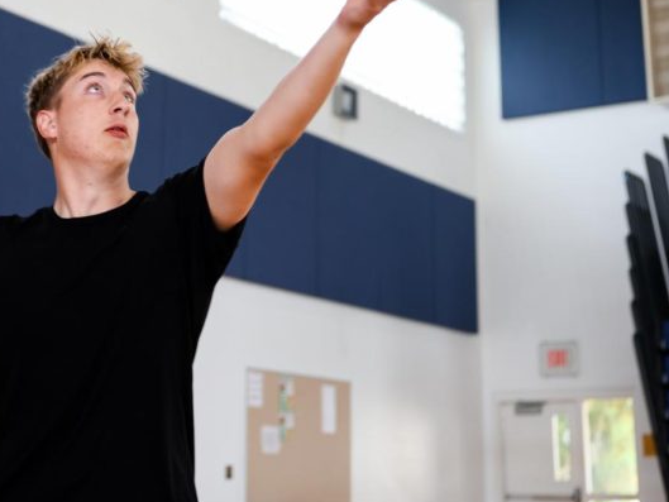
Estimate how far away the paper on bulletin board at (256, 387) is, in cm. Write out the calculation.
Endpoints: (255, 371), (255, 407)
True span: about 27.9 cm
Span in pixels = 407 - 371 = 36 px
Focal length: about 1290 px
Distance = focal length * true span / span in pixels = 1290 * 27.9 / 36 = 999.8 cm
